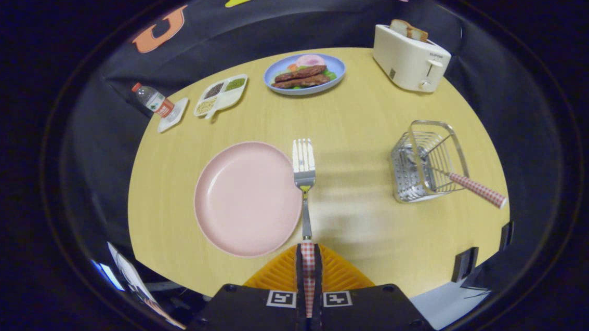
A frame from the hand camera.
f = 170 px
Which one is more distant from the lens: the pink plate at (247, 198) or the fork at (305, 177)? pink plate
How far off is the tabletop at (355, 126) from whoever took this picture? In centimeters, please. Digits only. 29.1
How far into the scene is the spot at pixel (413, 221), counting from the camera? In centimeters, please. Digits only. 20.1
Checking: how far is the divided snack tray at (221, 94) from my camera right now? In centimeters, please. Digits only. 39.4
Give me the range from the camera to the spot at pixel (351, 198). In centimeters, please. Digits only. 24.1
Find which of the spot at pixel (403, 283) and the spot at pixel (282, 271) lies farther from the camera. spot at pixel (403, 283)
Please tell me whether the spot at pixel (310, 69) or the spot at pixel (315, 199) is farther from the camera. spot at pixel (310, 69)
